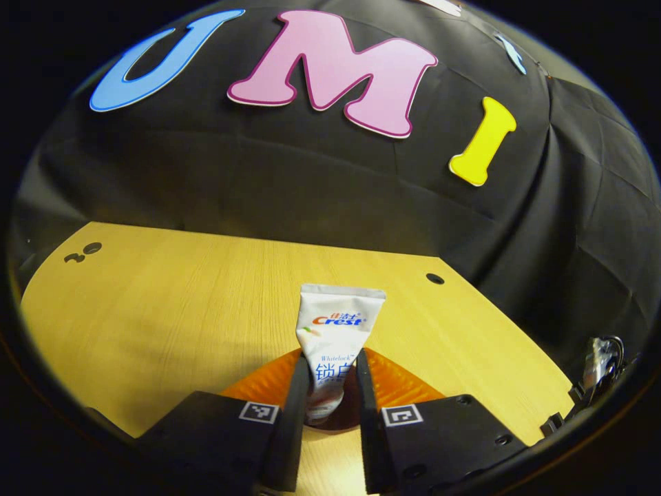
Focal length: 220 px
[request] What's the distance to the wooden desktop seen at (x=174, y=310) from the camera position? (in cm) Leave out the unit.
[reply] 24.0
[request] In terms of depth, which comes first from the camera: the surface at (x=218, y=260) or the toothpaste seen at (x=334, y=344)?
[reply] toothpaste seen at (x=334, y=344)
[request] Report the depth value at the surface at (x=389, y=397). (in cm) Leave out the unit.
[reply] 7.8
